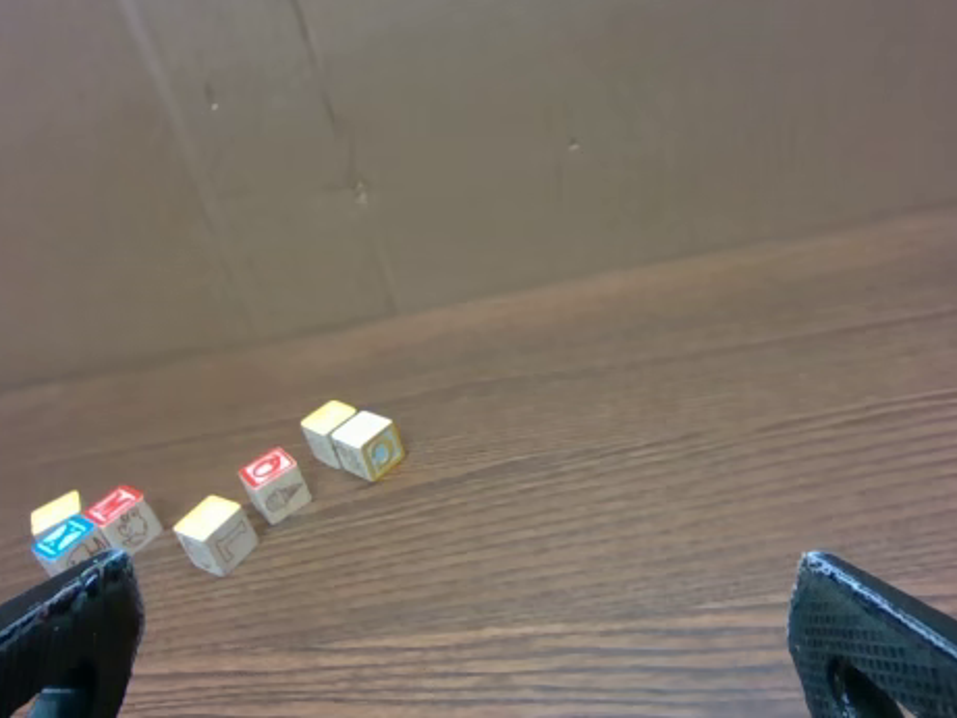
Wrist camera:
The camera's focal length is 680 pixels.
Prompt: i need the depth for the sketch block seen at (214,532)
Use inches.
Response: 15 inches

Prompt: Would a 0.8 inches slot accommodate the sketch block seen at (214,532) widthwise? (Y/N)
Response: N

